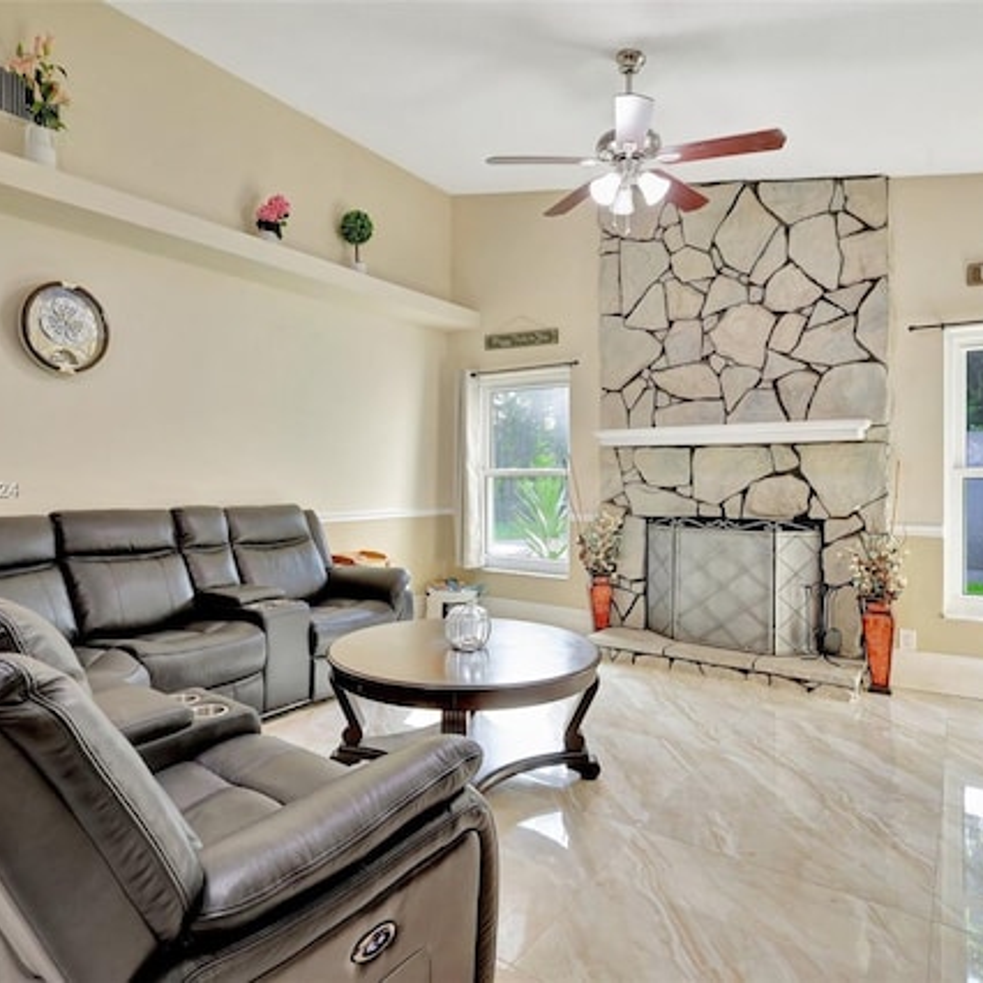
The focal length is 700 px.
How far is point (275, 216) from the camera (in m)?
4.227
